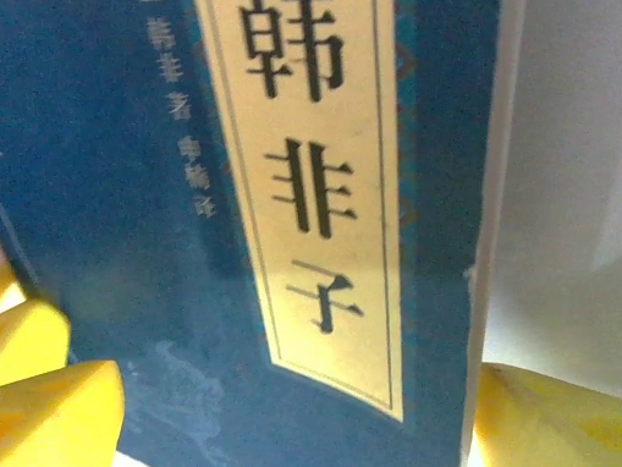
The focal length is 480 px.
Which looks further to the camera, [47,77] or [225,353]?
[225,353]

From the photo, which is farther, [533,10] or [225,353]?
[225,353]

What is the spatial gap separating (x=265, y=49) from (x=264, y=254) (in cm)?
3.6

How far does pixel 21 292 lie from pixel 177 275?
0.236 feet

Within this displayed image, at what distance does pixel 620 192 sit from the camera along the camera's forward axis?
0.235ft

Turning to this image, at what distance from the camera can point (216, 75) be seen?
0.069 m

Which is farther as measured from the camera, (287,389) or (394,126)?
(287,389)

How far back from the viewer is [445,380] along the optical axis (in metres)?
0.083

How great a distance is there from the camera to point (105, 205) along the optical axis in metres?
0.099

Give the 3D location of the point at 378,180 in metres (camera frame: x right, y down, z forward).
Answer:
(0.009, -0.007, 0.067)

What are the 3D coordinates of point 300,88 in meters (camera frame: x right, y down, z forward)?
(-0.002, -0.020, 0.064)

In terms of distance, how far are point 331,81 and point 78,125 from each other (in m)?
0.055

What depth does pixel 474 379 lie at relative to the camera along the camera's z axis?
8.2cm

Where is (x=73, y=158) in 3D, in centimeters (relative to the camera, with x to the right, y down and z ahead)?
(-4.9, -1.5, 9.5)

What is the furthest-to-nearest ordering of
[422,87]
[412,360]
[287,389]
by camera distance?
1. [287,389]
2. [412,360]
3. [422,87]

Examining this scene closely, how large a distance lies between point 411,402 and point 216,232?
0.156 ft

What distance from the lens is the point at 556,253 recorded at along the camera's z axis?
8.1cm

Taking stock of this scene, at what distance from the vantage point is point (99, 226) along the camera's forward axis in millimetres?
104

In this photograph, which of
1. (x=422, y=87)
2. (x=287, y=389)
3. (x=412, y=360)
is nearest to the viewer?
(x=422, y=87)

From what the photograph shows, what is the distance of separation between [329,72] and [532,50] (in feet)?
0.093

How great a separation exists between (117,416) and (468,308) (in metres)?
0.069

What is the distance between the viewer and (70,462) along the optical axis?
0.244ft

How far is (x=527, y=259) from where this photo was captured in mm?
83
